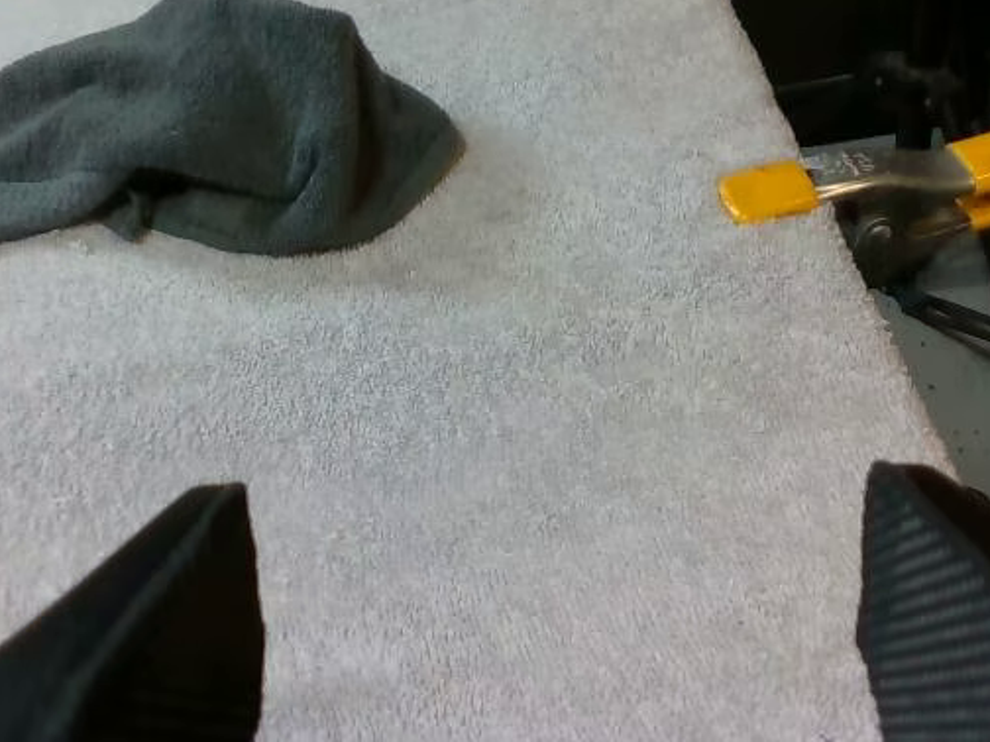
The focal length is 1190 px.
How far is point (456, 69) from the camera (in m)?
0.526
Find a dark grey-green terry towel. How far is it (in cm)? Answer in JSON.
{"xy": [234, 122], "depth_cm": 46.0}
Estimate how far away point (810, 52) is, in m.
1.042
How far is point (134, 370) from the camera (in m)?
0.427
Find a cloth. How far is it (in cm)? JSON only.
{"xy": [552, 436], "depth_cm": 38.8}
